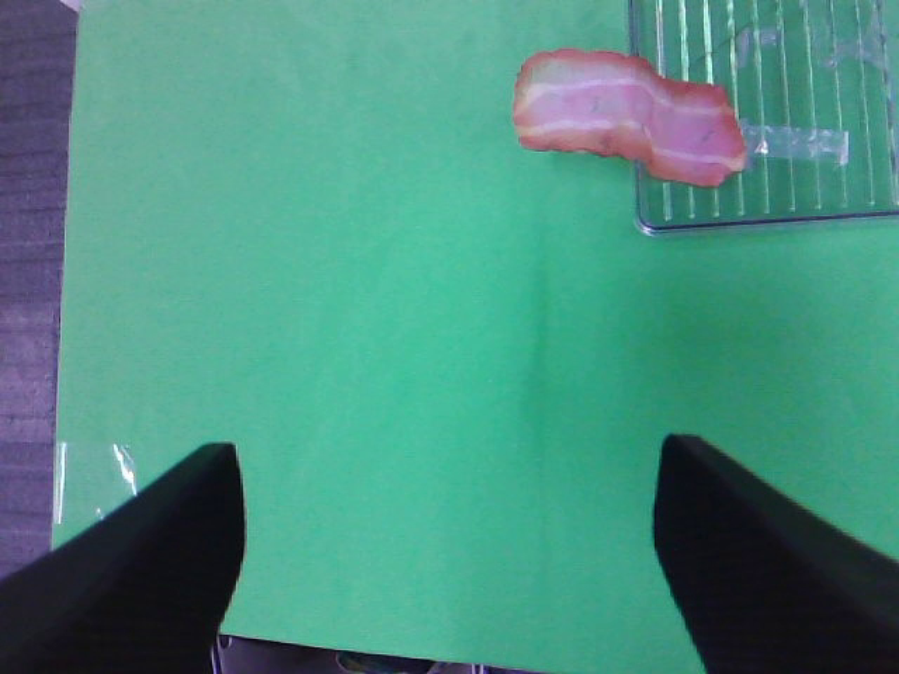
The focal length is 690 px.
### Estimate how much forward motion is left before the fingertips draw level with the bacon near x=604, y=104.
19.7 centimeters ahead.

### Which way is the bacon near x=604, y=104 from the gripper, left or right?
right

